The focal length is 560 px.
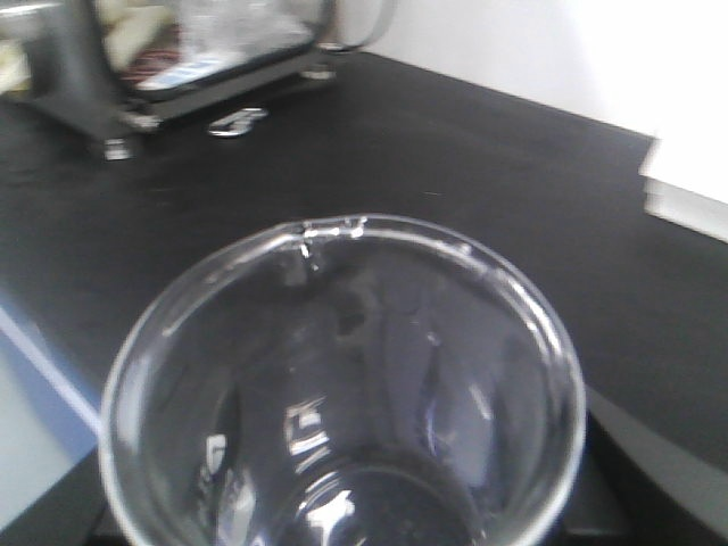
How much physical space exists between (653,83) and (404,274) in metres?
0.785

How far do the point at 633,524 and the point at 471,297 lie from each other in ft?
0.147

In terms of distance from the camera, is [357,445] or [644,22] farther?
[644,22]

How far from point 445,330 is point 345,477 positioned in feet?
0.124

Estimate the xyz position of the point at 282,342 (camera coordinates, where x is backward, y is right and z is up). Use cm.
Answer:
(-11.6, -1.6, -1.8)

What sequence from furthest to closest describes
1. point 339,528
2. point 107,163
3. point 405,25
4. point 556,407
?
point 405,25 → point 107,163 → point 339,528 → point 556,407

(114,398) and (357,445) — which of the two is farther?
(357,445)

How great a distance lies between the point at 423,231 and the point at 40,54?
2.215ft

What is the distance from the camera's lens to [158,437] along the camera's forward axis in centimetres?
9.5

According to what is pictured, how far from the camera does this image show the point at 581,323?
0.486 meters

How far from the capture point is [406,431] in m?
0.121

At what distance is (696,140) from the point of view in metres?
0.603

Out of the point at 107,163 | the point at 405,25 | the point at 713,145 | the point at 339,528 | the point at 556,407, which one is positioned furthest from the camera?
the point at 405,25

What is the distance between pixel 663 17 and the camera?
0.715 metres

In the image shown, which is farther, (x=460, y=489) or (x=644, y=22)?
(x=644, y=22)

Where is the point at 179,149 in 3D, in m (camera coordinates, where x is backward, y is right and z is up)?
(-0.718, -0.233, 0.133)

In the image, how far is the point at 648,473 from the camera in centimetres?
7.8

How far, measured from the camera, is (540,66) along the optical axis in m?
0.850

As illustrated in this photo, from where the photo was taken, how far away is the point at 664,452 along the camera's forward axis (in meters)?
0.083

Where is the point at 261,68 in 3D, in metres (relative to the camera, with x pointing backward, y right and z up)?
(-0.802, -0.144, 0.263)

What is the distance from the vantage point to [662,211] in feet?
2.017

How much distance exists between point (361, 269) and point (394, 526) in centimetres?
5.1

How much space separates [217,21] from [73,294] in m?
0.443
